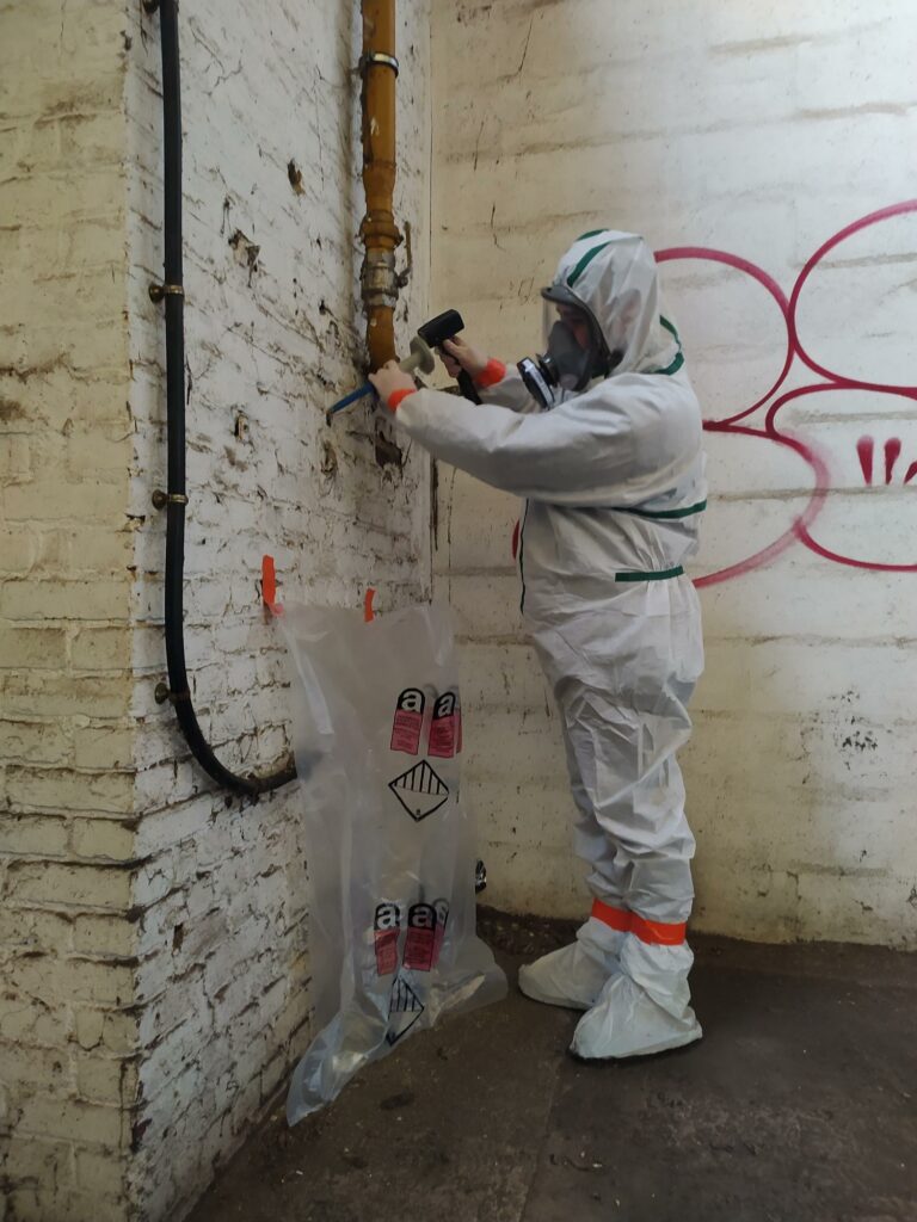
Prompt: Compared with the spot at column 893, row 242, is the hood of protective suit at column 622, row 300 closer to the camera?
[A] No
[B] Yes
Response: [B]

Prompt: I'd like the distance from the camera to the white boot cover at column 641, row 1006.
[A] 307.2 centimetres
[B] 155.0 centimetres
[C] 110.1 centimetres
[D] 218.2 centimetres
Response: [D]

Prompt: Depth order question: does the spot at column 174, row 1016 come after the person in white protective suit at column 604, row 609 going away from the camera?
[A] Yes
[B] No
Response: [B]

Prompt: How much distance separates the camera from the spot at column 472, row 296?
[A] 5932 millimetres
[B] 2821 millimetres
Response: [B]

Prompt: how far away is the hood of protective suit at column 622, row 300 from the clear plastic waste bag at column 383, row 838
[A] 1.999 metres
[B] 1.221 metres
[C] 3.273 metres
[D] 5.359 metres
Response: [B]

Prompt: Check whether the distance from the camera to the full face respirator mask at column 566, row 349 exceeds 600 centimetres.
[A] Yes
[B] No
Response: [B]

